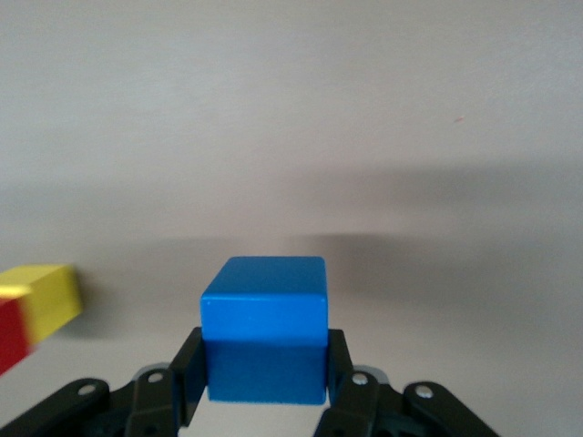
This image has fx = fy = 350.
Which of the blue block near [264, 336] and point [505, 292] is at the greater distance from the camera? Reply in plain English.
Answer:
Point [505, 292] is further.
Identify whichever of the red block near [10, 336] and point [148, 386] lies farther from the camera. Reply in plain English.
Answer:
The red block near [10, 336] lies farther out.
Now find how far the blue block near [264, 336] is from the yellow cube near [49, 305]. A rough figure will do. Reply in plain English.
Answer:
Roughly 243 mm in a straight line.
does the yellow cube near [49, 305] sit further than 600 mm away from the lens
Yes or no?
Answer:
No
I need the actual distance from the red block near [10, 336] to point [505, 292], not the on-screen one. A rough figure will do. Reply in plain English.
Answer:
That's roughly 381 mm.
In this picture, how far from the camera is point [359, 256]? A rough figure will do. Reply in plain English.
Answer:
The camera is 290 mm from point [359, 256].
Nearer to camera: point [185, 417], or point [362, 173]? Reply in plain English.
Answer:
Point [185, 417], it seems.
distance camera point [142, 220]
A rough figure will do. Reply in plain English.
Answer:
303 mm, roughly.
